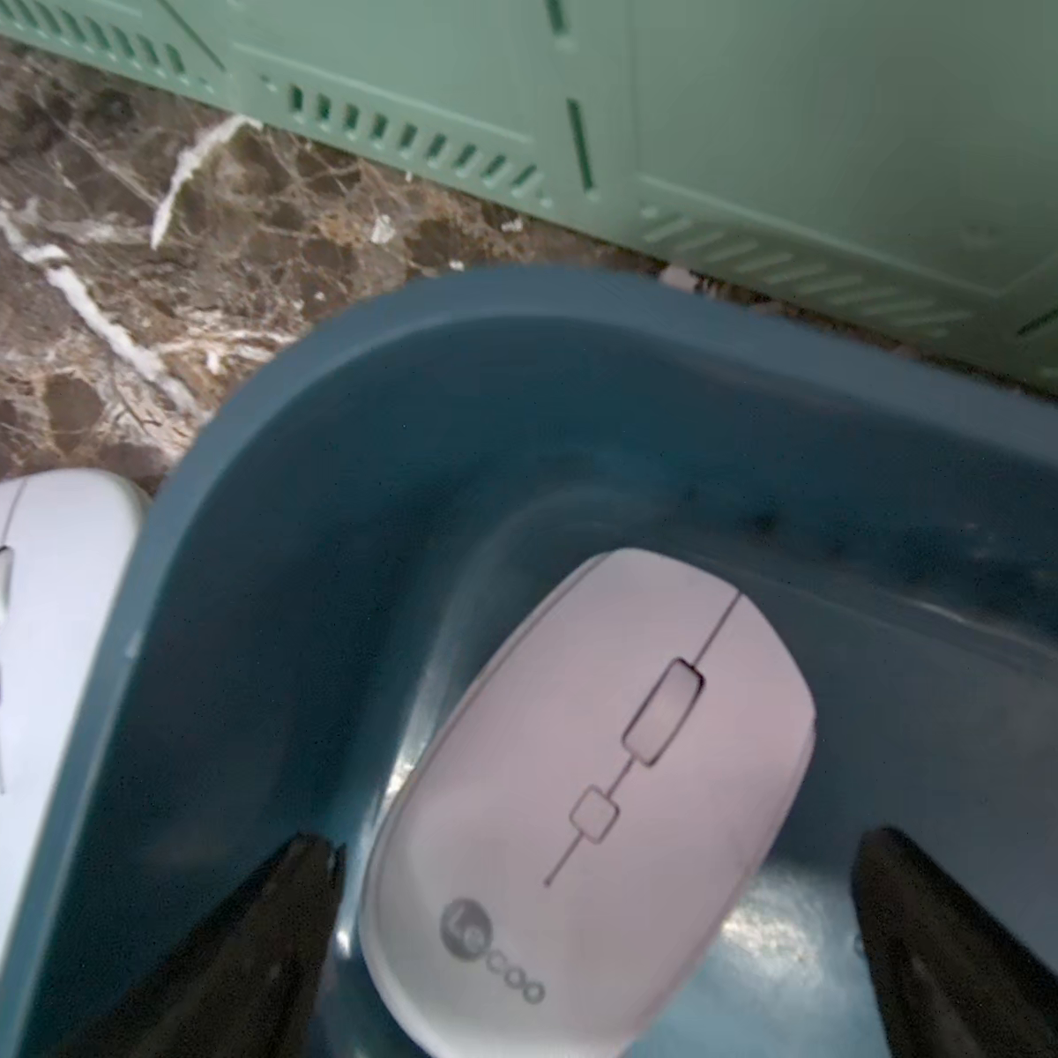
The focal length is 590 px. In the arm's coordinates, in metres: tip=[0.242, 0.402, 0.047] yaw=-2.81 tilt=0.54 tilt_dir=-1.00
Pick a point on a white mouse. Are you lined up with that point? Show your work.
White mouse: at (596, 799)
Going straight down, the gripper lands at: (594, 855)
Error right in the picture ≈ 0.001 m
Error up in the picture ≈ 0.008 m
Picture right, in the arm's axes = (cos(yaw), sin(yaw)) = (cos(-2.81), sin(-2.81)) = (-0.946, -0.326)
Picture up, in the arm's axes = (-sin(yaw), cos(yaw)) = (0.326, -0.946)
Move = error right · picture right + error up · picture up = 0.001 · (-0.946, -0.326) + 0.008 · (0.326, -0.946) = (0.002, -0.008) m
Target = tip + move = (0.242, 0.402) + (0.002, -0.008) = (0.244, 0.394) m
Length of the move = √(0.002² + (-0.008)²) = 0.008 m
Lined up (within 0.02 m)? 0.008 < 0.02, so yes
